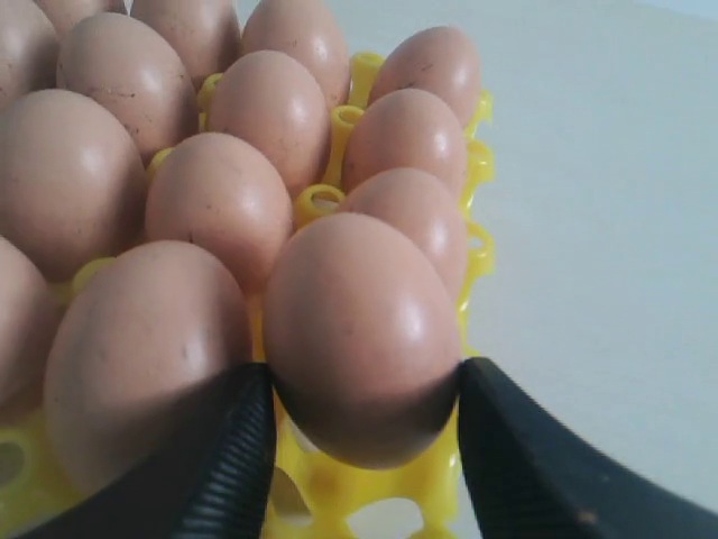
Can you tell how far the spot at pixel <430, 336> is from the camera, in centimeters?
Roughly 9.8 cm from the viewpoint.
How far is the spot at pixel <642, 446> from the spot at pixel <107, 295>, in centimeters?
My estimate is 18.5 cm.
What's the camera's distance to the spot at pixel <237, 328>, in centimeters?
The camera is 11.1 cm from the spot at pixel <237, 328>.
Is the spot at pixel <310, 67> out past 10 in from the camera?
no
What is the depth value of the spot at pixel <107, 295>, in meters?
Maybe 0.102 m.
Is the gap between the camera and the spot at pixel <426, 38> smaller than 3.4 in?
no
